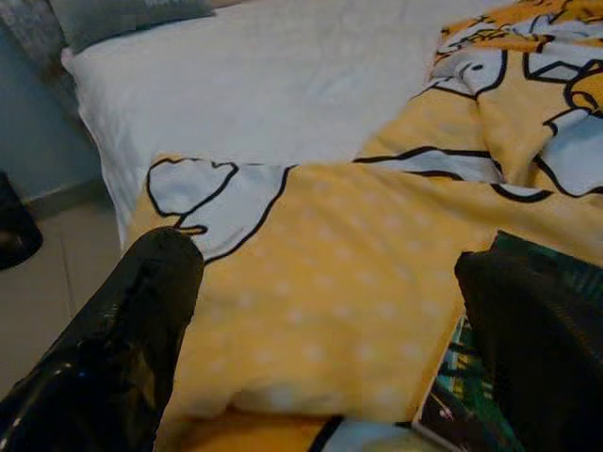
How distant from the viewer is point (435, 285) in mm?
235

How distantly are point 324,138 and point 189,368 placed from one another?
1.019 feet

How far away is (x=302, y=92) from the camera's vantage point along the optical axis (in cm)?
58.7

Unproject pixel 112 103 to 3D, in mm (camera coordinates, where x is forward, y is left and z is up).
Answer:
(709, 353, 226)

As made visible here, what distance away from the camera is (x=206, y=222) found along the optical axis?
33.6cm

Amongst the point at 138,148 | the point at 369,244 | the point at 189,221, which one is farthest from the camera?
the point at 138,148

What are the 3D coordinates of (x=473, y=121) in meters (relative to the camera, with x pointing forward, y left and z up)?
(0.327, -0.148, 0.089)

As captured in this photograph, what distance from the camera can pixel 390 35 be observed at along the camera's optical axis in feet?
2.580

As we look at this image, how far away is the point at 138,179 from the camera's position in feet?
1.641

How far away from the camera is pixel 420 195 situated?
0.951 feet

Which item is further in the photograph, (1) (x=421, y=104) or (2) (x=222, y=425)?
(1) (x=421, y=104)

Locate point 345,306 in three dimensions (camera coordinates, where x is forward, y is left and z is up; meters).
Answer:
(0.228, -0.026, -0.049)

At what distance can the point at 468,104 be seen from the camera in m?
0.338

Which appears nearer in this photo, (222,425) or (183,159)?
(222,425)

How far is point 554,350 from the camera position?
0.216 ft

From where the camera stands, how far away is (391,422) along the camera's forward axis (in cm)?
19.2

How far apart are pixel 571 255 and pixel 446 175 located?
0.354 ft

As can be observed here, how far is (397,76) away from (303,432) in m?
0.542

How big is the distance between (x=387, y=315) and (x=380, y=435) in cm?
6.3

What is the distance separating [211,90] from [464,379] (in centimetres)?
59.7

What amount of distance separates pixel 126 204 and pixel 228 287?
33.0cm

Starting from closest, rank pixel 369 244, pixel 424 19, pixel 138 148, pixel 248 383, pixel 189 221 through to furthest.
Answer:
1. pixel 248 383
2. pixel 369 244
3. pixel 189 221
4. pixel 138 148
5. pixel 424 19

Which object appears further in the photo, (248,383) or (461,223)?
(461,223)
